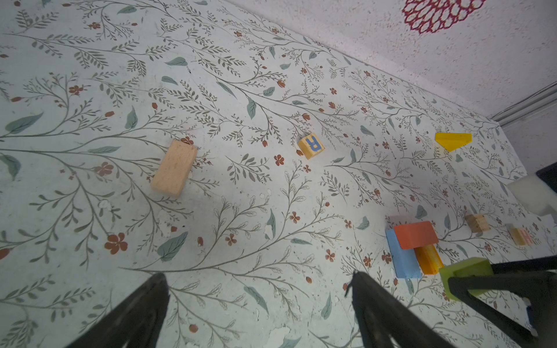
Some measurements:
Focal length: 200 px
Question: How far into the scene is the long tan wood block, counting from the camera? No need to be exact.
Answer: approximately 22 centimeters

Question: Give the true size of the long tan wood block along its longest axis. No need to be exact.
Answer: approximately 6 centimeters

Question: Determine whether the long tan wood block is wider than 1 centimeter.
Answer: yes

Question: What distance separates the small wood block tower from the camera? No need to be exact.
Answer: approximately 26 centimeters

